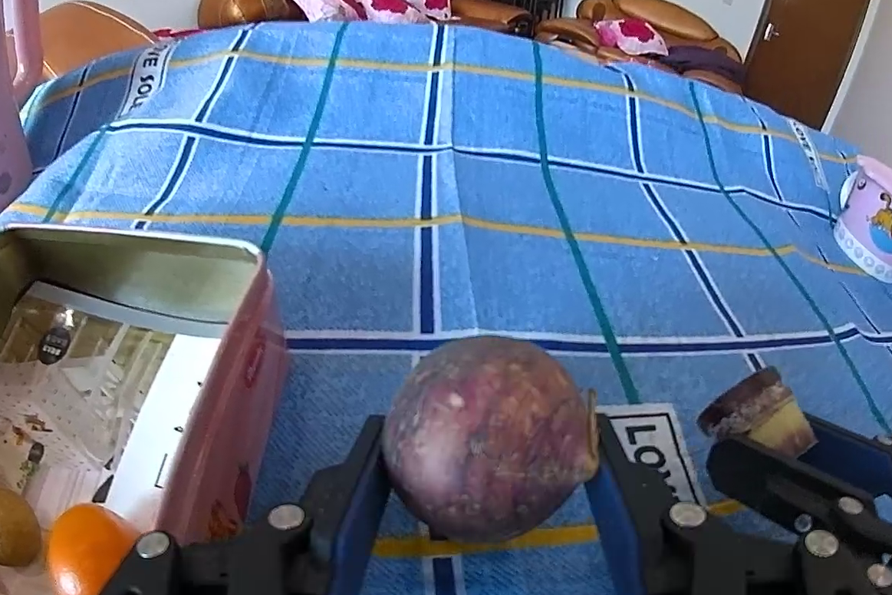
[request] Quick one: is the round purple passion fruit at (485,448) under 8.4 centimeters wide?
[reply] yes
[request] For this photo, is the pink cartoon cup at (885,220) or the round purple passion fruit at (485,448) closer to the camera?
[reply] That's the round purple passion fruit.
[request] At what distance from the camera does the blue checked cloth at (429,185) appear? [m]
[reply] Close to 0.259 meters.
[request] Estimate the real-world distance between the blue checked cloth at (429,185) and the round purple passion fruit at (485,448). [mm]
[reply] Straight line: 198 millimeters.
